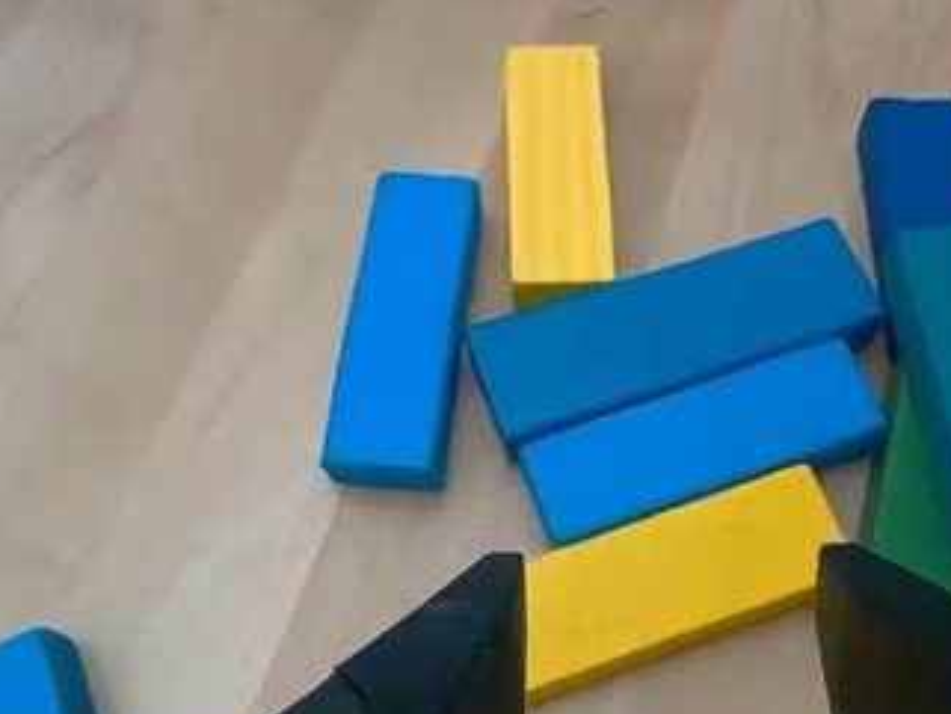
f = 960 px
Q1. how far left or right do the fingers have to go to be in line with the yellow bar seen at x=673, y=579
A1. Right 1 cm

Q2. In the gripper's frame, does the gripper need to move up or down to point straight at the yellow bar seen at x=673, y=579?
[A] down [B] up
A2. A

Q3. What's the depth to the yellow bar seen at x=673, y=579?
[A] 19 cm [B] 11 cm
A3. A

